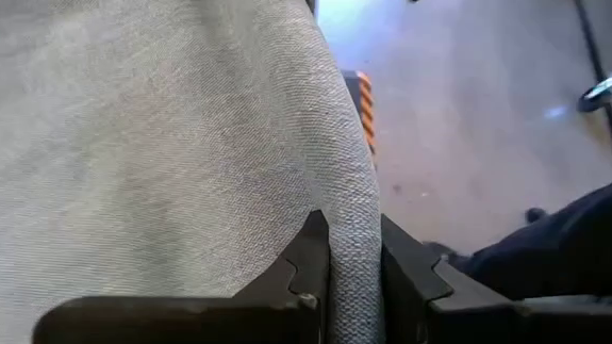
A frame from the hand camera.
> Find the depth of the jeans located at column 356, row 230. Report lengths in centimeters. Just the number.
8.6
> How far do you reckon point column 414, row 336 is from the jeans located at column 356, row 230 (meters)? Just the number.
0.029
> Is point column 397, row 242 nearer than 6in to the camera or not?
Yes.
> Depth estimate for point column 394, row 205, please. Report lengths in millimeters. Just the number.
1202
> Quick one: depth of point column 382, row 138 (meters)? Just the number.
1.272
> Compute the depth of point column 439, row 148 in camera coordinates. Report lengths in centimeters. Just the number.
133.6
